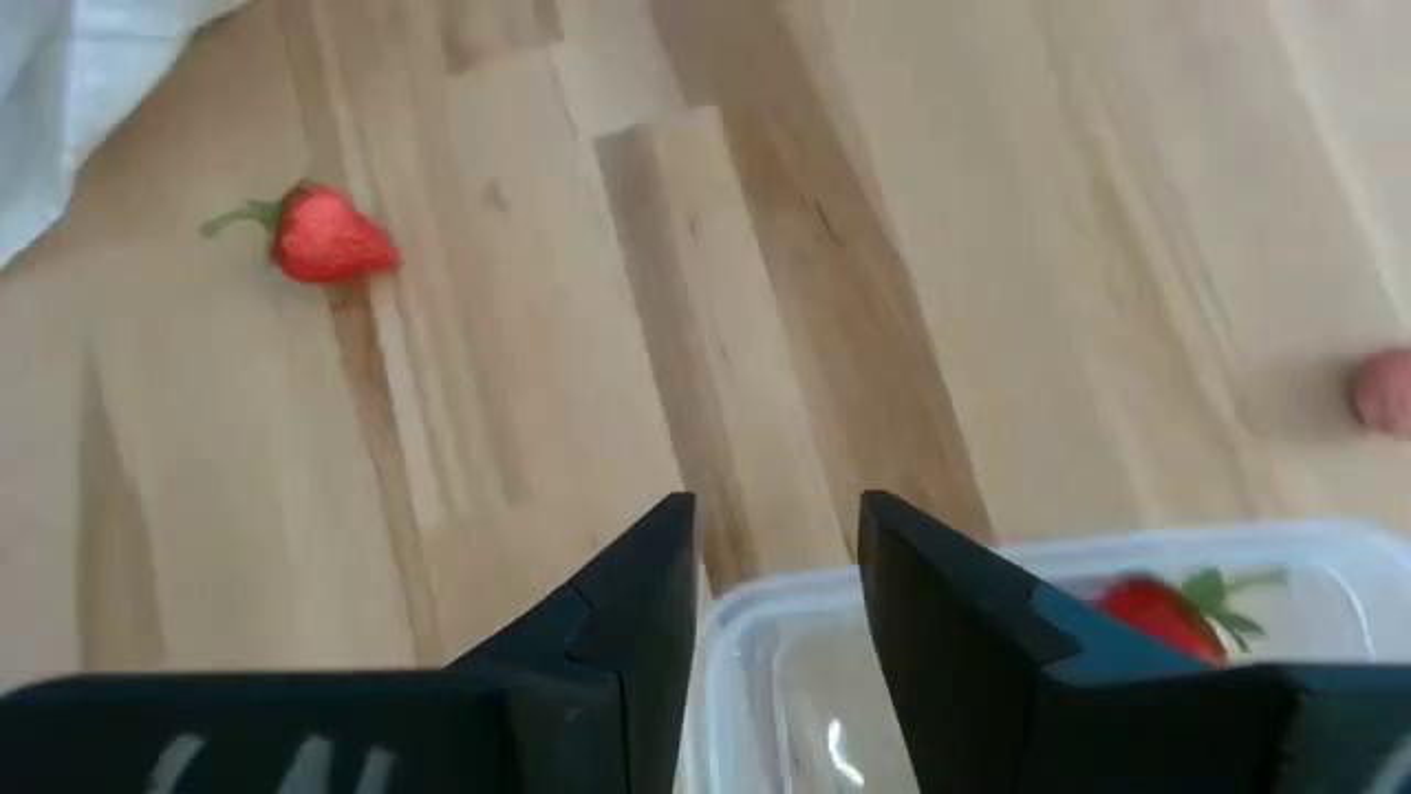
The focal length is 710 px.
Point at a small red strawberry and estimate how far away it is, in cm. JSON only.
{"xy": [331, 245], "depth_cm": 22.0}
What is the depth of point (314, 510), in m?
0.232
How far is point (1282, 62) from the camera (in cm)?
22.5
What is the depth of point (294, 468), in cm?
23.4
